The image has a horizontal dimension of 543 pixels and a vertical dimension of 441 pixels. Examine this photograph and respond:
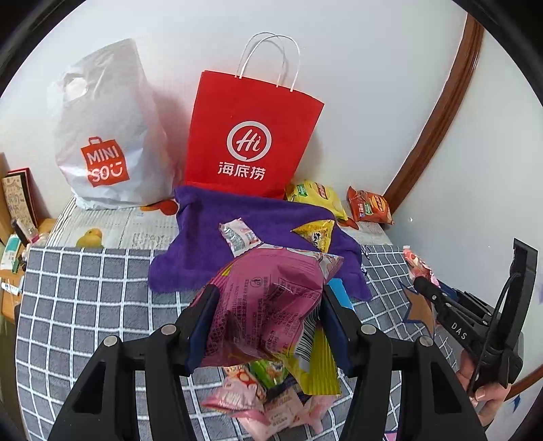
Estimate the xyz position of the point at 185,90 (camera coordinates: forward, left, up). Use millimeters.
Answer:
(337, 171, 305)

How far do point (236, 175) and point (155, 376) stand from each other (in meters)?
0.403

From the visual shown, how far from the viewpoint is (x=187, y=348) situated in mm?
64

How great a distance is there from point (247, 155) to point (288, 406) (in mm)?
416

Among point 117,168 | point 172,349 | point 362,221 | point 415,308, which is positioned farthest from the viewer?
point 362,221

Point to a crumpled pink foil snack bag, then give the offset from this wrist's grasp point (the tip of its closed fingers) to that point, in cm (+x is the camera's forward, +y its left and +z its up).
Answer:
(268,302), offset (-3.8, -0.1, 0.4)

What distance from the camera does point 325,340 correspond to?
0.092 meters

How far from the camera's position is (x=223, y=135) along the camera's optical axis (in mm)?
345

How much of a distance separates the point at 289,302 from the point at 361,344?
0.131 ft

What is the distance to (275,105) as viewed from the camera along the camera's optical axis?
0.319 m

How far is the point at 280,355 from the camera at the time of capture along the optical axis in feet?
0.296

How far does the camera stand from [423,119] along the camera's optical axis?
18.55 inches

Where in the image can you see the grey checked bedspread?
(85, 298)

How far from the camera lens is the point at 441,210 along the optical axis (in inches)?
19.92

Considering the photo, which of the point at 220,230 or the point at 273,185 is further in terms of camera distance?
the point at 273,185

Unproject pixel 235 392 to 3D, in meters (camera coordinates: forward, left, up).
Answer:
(0.159, 0.031, -0.153)

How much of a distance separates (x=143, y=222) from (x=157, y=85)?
291 mm

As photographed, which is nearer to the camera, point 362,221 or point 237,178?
point 237,178

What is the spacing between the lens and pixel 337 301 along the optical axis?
90 mm
